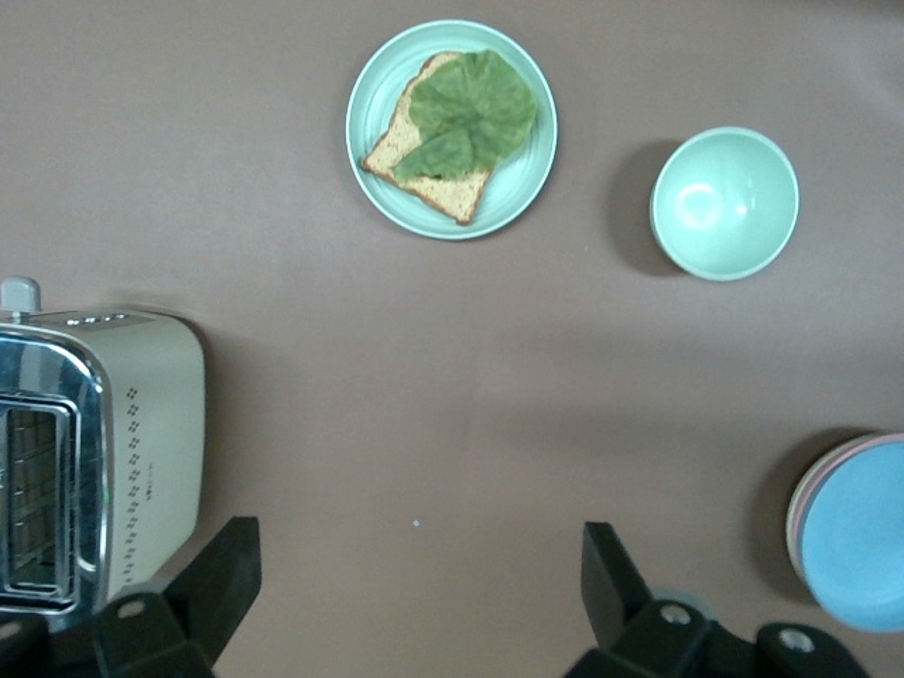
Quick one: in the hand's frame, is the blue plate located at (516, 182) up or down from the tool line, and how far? The gripper should go 18.7 cm up.
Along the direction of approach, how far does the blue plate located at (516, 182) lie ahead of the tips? 38.6 cm more.
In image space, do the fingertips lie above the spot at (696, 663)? Yes.
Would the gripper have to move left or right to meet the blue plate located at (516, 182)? Right, no doubt.
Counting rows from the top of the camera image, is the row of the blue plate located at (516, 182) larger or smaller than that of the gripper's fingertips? The row number is smaller for the blue plate located at (516, 182).
